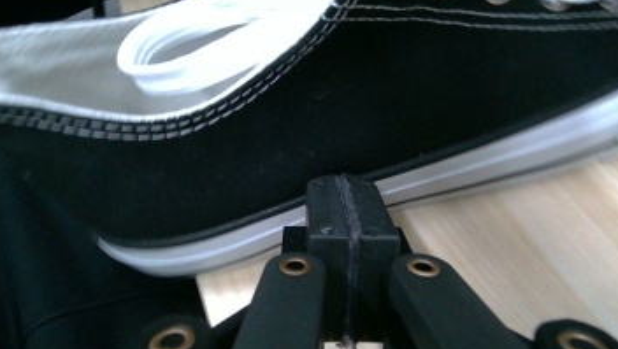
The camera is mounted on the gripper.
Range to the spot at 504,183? 13.9 cm.
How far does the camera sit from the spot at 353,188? 10.2 cm.
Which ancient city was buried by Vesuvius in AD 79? Pompeii
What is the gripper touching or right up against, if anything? The side of a black shoe
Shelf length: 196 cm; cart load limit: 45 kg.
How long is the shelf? The shelf is 196 cm long.
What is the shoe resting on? A light wood-look surface
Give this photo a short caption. Gripper beside a black canvas sneaker
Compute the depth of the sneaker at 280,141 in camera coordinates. 12.2 cm.
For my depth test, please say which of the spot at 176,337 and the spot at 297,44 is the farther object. The spot at 297,44.
